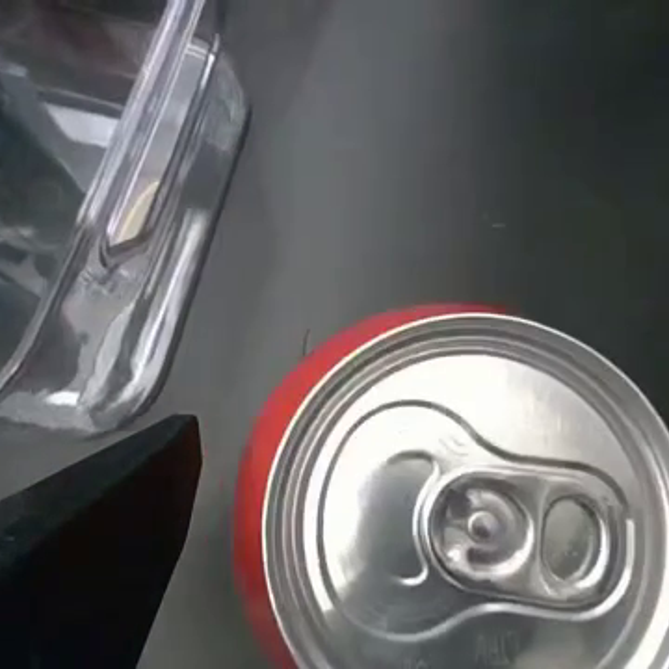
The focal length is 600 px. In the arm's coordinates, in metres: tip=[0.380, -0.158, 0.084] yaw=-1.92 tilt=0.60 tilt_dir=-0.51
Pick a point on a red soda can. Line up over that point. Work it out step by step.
Red soda can: at (478, 502)
Spot straight below the gripper: (417, 444)
Error right in the image ≈ 0.001 m
Error up in the image ≈ -0.009 m
Image right, in the arm's axes = (cos(yaw), sin(yaw)) = (cos(-1.92), sin(-1.92)) = (-0.342, -0.940)
Image up, in the arm's axes = (-sin(yaw), cos(yaw)) = (0.940, -0.342)
Move = error right × image right + error up × image up = 0.001 × (-0.342, -0.940) + (-0.009) × (0.940, -0.342) = (-0.009, 0.002) m
Target = tip + move = (0.380, -0.158) + (-0.009, 0.002) = (0.371, -0.156) m
Distance to move = √((-0.009)² + 0.002²) = 0.009 m
Already lined up (within 0.02 m)? 0.009 < 0.02, so yes
